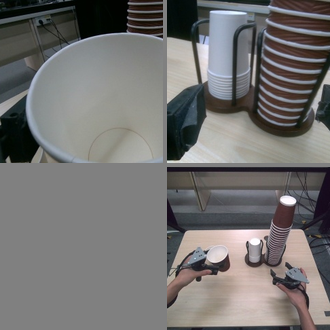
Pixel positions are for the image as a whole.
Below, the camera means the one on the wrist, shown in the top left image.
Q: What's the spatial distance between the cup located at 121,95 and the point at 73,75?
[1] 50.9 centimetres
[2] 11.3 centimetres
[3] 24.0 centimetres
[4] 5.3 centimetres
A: [4]
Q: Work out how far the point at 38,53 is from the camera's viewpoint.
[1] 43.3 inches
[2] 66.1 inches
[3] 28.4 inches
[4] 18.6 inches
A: [2]
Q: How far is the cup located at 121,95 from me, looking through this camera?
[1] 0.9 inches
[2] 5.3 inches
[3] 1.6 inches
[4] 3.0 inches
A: [2]
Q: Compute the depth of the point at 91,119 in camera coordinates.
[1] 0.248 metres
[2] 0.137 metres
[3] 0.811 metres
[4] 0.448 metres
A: [2]
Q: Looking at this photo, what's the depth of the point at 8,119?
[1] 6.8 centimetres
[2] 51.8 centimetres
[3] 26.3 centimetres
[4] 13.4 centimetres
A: [1]
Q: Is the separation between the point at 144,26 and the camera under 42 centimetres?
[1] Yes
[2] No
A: [1]
